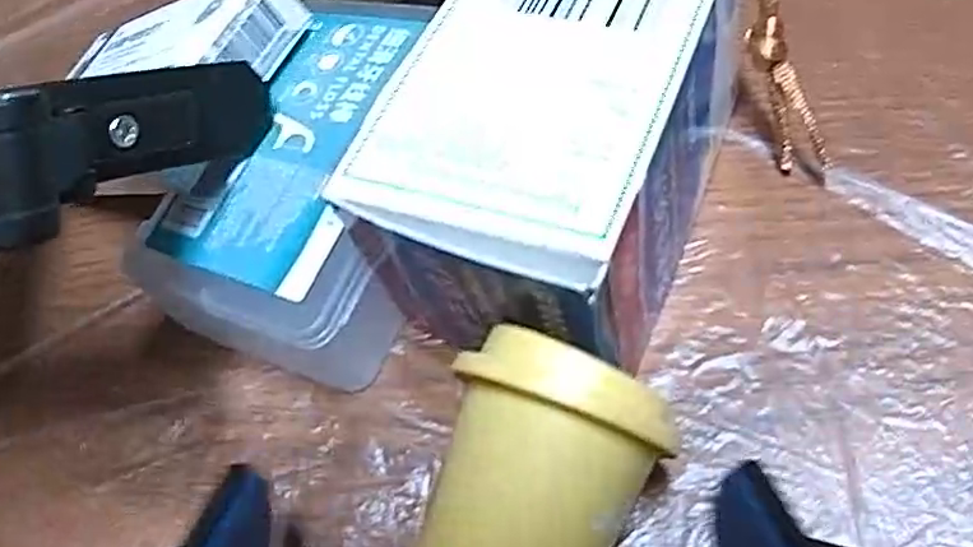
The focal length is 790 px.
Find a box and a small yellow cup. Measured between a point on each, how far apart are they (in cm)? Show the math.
Box: at (526, 175), depth: about 10.9 cm
Small yellow cup: at (554, 452), depth: about 10.4 cm
Offset across the image: about 3.8 cm
Depth offset = 10.9 - 10.4 = 0.5 cm
Total distance = sqrt(offset across the image^2 + depth offset^2) = sqrt(3.8^2 + 0.5^2) = 3.8 cm
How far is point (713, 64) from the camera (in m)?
0.129
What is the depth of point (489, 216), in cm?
10.7
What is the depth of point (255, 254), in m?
0.138
